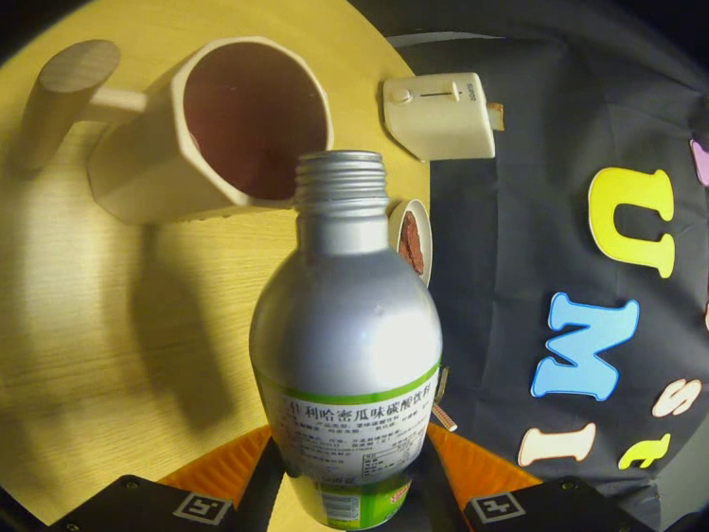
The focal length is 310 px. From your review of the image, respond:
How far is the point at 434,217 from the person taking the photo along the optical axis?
2.655ft

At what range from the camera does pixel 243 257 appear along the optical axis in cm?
27.9

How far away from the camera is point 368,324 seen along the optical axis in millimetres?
80

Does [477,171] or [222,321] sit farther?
[477,171]

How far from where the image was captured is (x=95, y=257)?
0.540 feet

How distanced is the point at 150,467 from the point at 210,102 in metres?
0.35

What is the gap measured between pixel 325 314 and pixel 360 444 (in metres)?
0.05

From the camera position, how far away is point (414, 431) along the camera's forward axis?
0.09 meters

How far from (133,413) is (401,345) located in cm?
24.0

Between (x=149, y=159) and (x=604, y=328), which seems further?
(x=604, y=328)

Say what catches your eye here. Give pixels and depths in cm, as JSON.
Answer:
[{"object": "small square black-and-white marker tag", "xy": [202, 507], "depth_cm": 5.4}]

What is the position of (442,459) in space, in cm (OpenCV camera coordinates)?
(3.5, 8.6, 9.5)

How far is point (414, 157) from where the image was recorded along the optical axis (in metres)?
0.59

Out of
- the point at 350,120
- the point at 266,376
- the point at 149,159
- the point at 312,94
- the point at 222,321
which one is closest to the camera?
the point at 266,376

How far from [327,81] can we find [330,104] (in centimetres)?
4.7

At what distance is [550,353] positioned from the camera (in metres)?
0.68

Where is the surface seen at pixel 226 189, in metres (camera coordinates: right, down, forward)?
(-0.057, -0.041, 0.129)

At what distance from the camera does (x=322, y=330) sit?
78 mm
